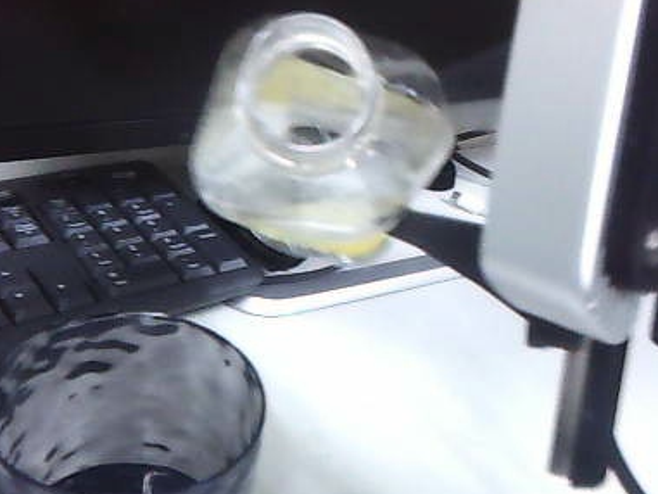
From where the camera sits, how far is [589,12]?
5.21 inches

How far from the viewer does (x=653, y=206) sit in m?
0.126

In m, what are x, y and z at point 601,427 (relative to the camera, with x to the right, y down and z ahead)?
(0.072, 0.048, 0.203)

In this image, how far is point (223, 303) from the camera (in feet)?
1.369

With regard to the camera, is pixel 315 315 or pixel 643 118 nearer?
pixel 643 118

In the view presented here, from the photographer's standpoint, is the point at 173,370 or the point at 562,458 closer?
the point at 562,458

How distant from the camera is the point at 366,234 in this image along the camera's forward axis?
20.7cm

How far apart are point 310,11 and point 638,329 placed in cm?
26.4

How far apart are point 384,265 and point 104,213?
0.531 ft

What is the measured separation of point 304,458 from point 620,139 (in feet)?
0.779

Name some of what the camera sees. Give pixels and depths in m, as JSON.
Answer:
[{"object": "bottle", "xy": [316, 132], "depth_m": 0.193}]

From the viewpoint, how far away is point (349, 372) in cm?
38.7

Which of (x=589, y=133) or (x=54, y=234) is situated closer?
(x=589, y=133)

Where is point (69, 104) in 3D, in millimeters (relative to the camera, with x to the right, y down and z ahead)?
(-112, -61, 349)

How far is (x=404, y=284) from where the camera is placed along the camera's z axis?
0.461 m

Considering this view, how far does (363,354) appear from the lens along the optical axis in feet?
1.312

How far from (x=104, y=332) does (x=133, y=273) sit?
5.56 inches

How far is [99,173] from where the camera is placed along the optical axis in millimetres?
462
